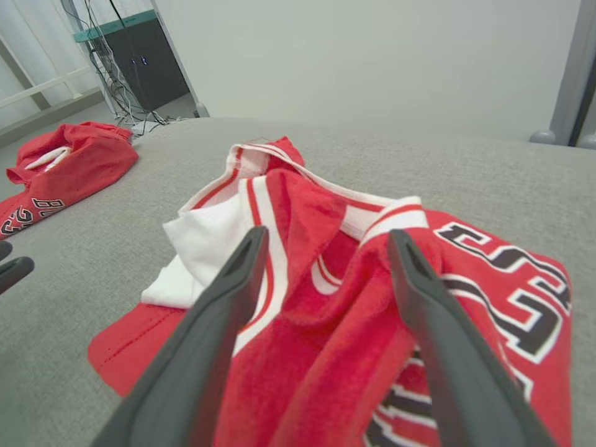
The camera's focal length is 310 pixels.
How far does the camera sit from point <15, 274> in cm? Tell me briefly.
About 17.9 centimeters from the camera.
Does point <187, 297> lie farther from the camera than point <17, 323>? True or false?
False.
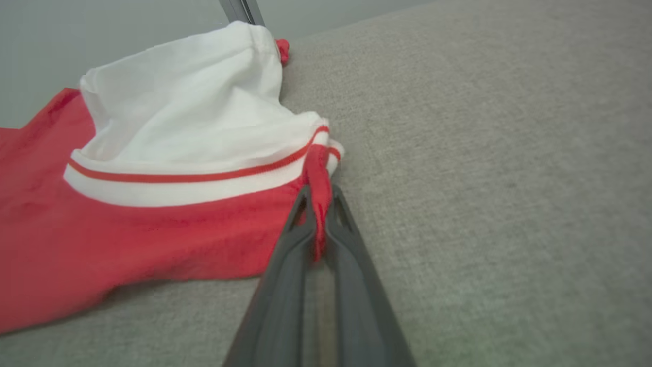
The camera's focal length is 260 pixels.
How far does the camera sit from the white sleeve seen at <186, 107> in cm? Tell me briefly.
About 12.7 centimeters from the camera.
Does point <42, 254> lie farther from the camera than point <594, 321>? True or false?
True.
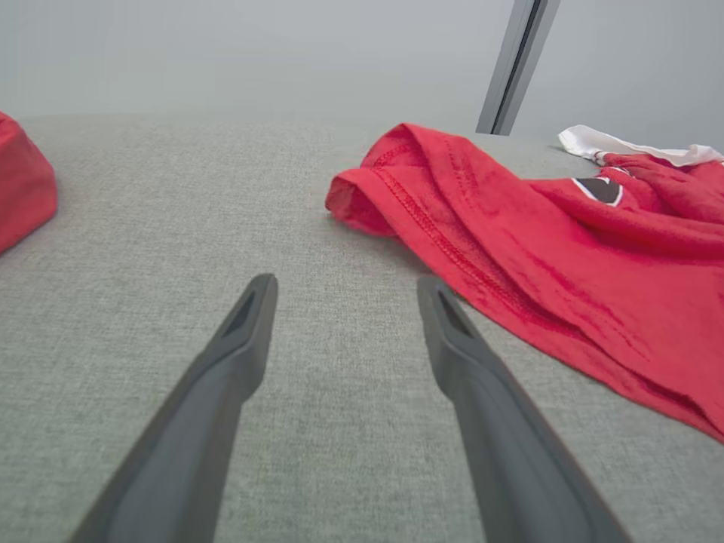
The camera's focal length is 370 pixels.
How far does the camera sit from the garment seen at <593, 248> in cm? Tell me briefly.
About 20.7 centimeters from the camera.
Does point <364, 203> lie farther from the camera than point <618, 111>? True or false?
False.
